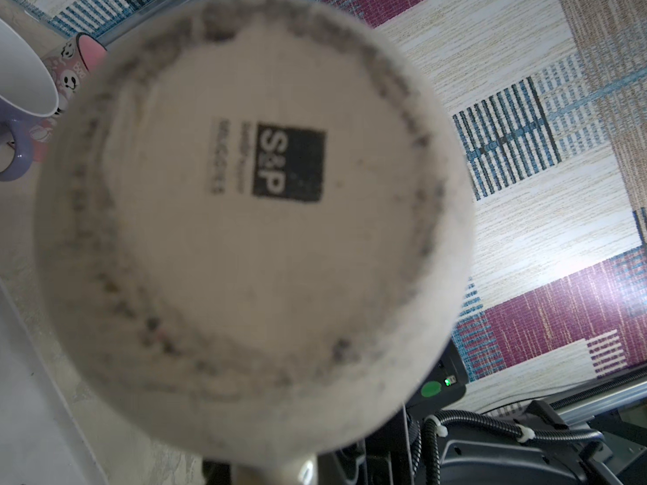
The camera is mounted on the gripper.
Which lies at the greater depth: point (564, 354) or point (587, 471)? point (564, 354)
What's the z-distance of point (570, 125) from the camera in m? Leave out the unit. 0.588
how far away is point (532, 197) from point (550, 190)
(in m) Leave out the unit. 0.032
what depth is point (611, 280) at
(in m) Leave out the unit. 0.632
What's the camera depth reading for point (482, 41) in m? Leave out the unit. 0.557
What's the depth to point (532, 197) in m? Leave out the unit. 0.605
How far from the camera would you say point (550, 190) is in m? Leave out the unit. 0.605
